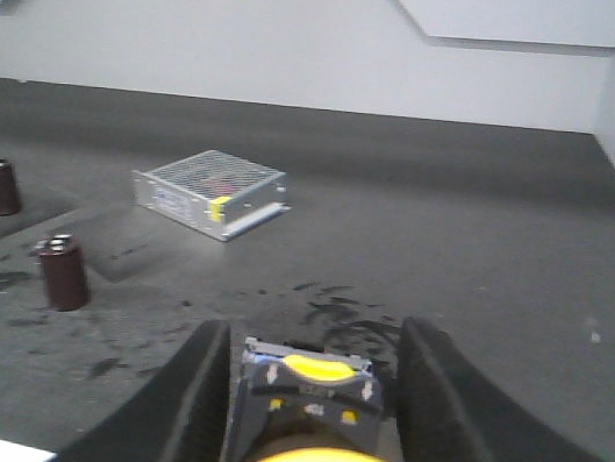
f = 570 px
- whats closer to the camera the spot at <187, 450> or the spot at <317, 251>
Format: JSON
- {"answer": "spot at <187, 450>"}
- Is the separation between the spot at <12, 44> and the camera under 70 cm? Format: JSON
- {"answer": false}
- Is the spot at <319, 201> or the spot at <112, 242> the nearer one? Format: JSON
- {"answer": "spot at <112, 242>"}
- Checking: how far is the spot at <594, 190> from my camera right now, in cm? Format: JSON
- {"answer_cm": 68.0}
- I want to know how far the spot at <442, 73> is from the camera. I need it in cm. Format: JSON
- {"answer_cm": 88.8}
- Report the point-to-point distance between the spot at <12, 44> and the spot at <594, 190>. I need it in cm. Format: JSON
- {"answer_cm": 99.2}
